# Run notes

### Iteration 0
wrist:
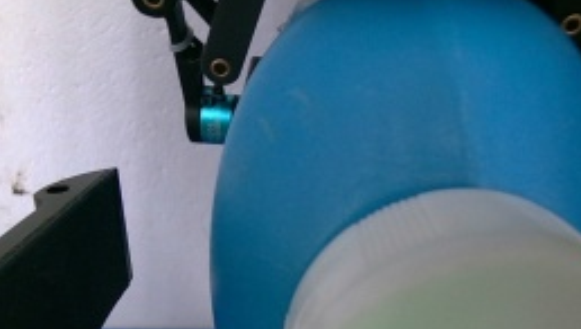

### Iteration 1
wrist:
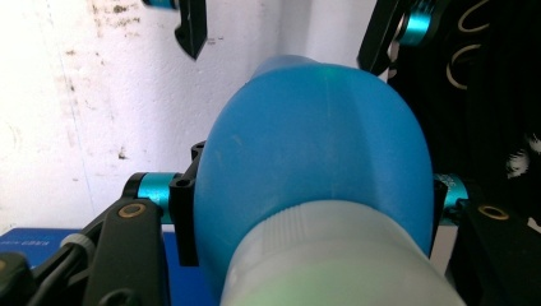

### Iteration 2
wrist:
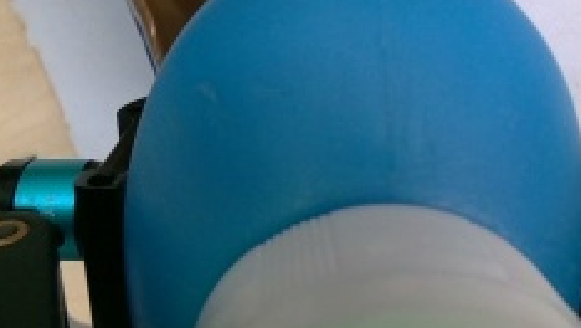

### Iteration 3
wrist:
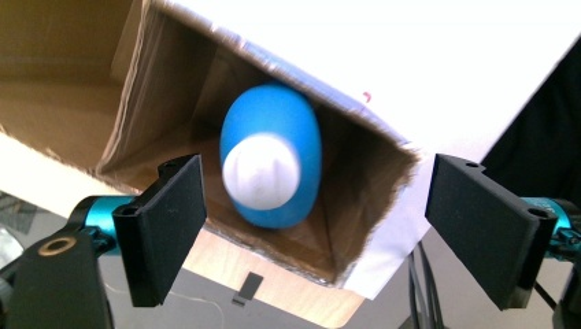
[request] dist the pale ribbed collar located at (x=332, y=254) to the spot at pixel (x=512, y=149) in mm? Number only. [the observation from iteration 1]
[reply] 375
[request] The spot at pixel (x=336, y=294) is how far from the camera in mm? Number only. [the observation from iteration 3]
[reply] 401
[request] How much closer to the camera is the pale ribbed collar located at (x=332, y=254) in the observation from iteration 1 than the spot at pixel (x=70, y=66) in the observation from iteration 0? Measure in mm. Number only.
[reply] 207
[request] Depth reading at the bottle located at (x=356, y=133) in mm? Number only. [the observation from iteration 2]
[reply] 76
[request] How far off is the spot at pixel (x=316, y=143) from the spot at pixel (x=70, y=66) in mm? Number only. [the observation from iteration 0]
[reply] 220
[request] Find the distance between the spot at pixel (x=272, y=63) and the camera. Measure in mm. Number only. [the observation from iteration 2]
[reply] 79
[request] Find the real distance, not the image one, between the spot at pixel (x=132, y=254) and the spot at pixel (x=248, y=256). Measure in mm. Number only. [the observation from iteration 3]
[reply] 322
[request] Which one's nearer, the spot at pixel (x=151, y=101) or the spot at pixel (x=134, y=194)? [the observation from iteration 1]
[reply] spot at pixel (x=134, y=194)
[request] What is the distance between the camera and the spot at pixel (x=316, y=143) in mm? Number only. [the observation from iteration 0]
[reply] 72
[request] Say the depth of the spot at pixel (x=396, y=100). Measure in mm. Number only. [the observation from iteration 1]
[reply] 75
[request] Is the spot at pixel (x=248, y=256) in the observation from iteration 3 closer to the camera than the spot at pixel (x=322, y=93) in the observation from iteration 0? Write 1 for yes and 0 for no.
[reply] 0
